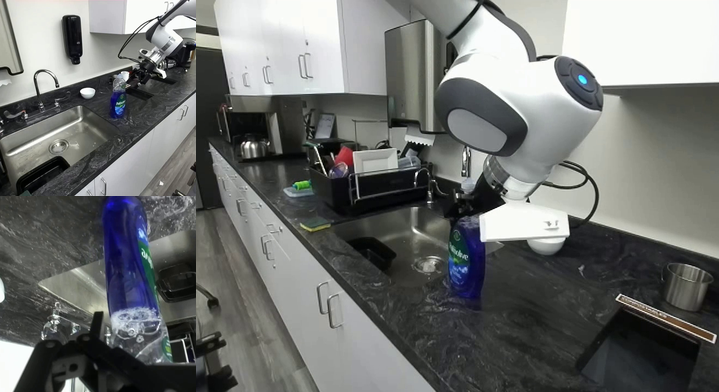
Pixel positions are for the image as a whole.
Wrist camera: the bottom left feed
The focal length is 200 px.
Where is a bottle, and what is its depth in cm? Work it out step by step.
Pixel: (124, 269)
Edges: (106, 285), (153, 276)
Size in the image = sqrt((153 - 106)**2 + (285 - 276)**2) = 48 px
Real size ~ 5.5 cm
Depth = focal length * real size / size in the image = 200 * 5.5 / 48 = 22.9 cm
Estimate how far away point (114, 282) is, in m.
0.211
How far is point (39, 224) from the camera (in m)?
0.311
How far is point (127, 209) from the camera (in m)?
0.249
